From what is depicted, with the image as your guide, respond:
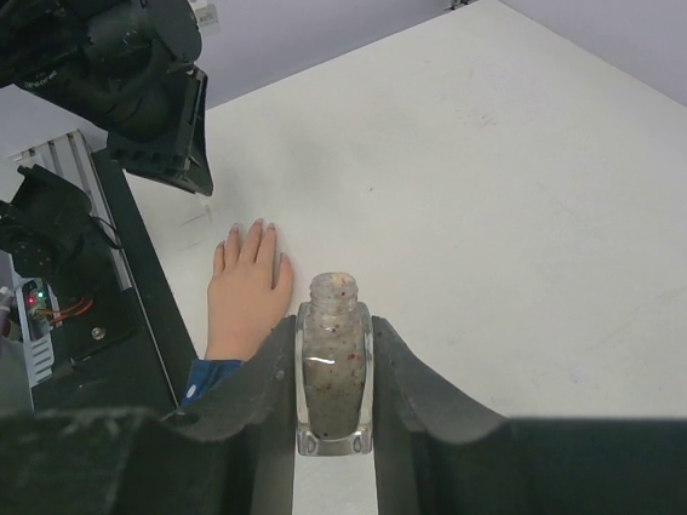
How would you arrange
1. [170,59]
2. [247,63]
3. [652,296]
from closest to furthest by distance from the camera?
1. [170,59]
2. [652,296]
3. [247,63]

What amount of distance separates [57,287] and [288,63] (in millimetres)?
560

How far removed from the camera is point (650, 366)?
0.44 metres

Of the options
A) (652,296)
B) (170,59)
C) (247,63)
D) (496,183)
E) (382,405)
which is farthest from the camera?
(247,63)

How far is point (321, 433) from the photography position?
0.12m

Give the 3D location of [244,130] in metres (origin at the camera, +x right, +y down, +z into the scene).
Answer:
(-0.148, -0.189, 0.707)

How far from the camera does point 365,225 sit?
57.4 cm

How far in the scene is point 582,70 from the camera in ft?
2.34

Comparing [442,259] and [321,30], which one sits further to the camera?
[321,30]

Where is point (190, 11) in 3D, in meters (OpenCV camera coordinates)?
(-0.101, -0.163, 0.317)

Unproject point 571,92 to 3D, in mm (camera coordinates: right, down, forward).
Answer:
(327, -237, 685)

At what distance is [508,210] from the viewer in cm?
56.7

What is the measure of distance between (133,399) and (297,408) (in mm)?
405

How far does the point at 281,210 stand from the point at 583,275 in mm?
357

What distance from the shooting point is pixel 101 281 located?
1.737ft

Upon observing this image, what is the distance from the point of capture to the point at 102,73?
30.8cm

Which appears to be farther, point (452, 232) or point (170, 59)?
point (452, 232)

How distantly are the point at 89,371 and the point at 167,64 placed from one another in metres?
0.33

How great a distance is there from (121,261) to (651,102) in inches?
28.79

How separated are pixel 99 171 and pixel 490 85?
0.59 metres

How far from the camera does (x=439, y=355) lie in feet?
1.52

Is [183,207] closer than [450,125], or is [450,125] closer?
[183,207]

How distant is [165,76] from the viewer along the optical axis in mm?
319
